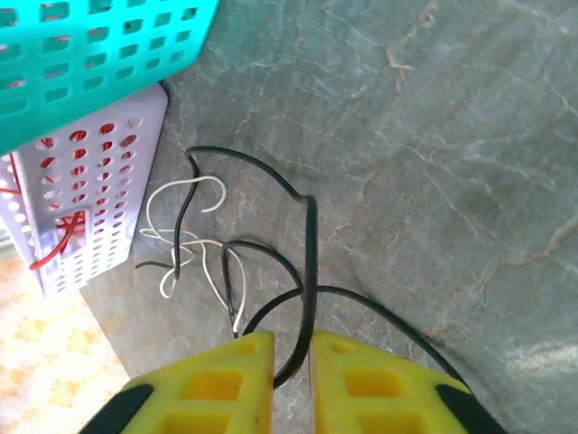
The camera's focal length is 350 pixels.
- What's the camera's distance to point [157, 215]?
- 28.3 cm.
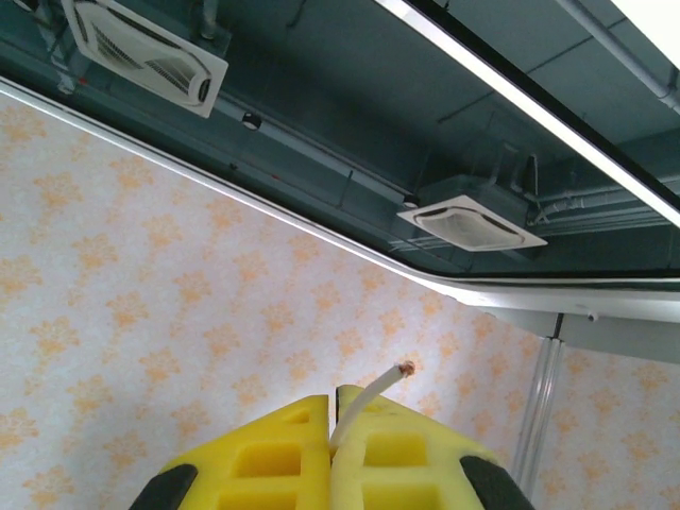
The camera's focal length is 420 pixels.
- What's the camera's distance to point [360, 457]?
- 6.4 cm.
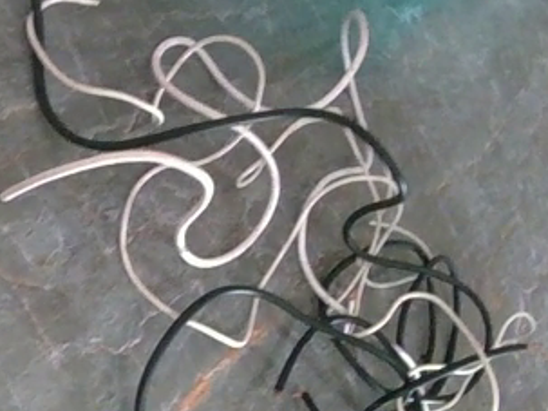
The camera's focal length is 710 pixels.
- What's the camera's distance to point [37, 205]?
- 20.9 cm.
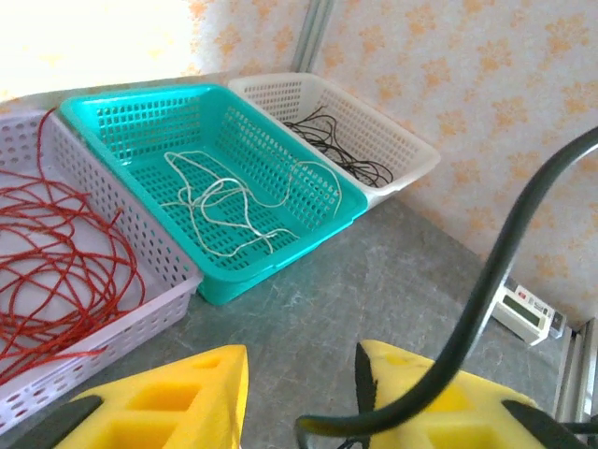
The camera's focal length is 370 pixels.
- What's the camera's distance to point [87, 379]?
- 33.4 cm.
